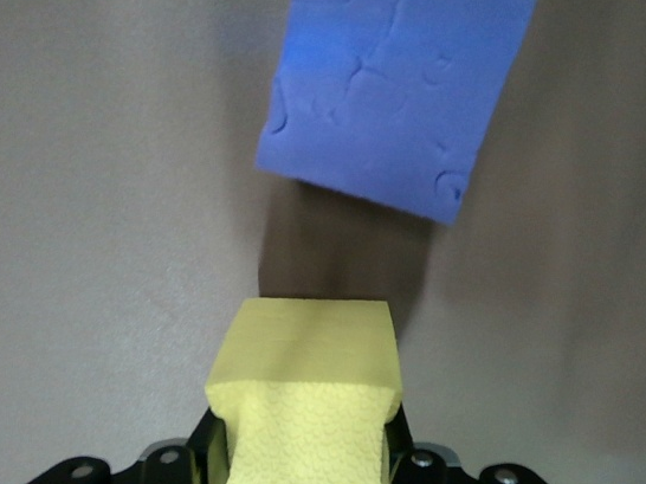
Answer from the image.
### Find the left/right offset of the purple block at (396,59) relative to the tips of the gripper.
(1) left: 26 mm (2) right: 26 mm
2

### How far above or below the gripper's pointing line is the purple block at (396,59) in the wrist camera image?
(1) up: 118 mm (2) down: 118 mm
1

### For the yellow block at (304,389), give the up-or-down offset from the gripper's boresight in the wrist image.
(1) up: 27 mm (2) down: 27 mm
1

